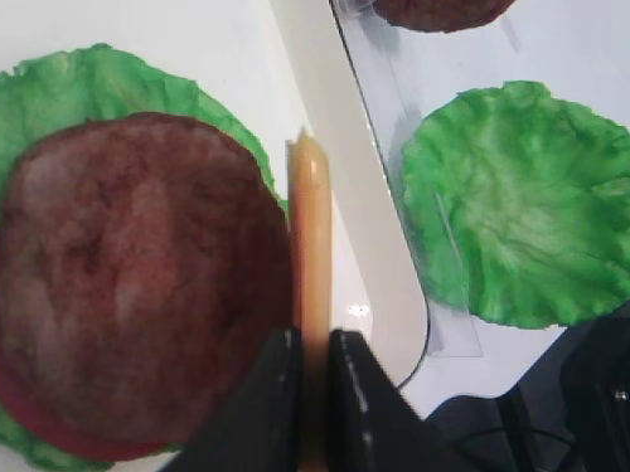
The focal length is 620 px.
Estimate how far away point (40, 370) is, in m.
0.141
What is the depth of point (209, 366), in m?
0.168
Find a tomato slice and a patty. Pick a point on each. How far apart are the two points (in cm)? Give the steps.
Tomato slice: at (10, 390), depth ≈ 14.4 cm
Patty: at (145, 277), depth ≈ 16.1 cm
Offset across the image ≈ 3.6 cm
Depth offset = 16.1 - 14.4 = 1.7 cm
Straight-line distance = sqrt(offset across the image^2 + depth offset^2) = sqrt(3.6^2 + 1.7^2) = 4.0 cm
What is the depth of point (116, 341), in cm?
15.2
